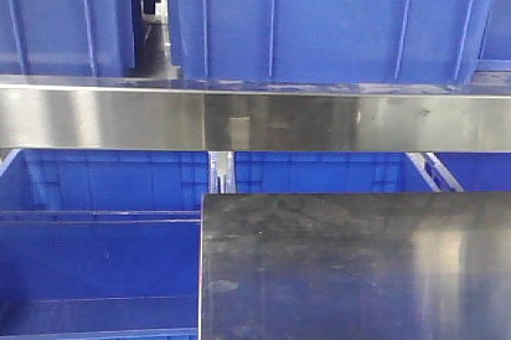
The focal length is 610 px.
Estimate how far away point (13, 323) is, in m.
1.03
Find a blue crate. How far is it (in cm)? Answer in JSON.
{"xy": [17, 299], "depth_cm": 107.4}
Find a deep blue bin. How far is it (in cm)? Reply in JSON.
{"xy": [305, 36], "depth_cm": 58.7}
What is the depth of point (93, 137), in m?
0.57
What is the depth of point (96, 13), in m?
0.55
